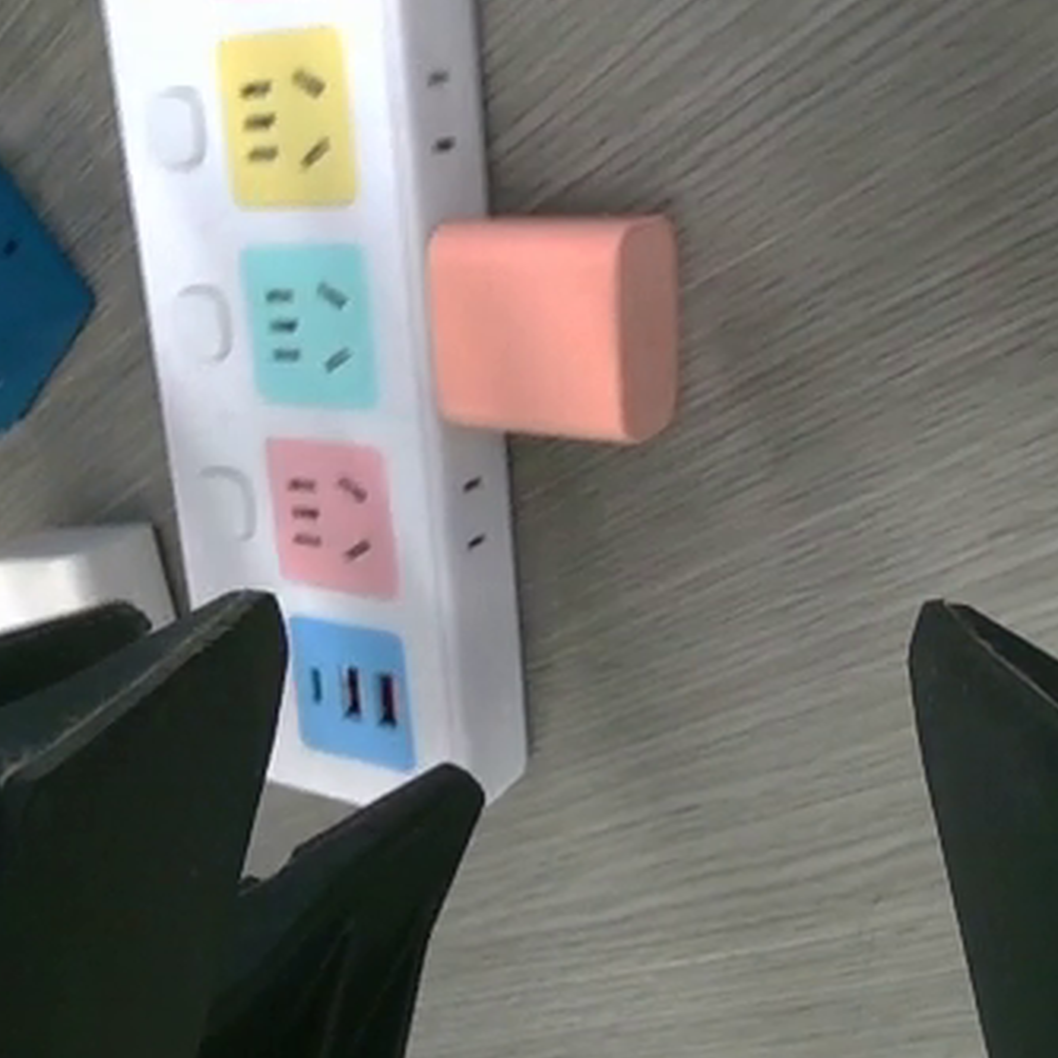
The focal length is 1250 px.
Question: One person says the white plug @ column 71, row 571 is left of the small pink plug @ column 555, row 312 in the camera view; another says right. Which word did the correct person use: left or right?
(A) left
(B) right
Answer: (A)

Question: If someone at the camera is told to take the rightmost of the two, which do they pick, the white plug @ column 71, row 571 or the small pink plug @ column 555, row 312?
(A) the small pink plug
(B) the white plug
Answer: (A)

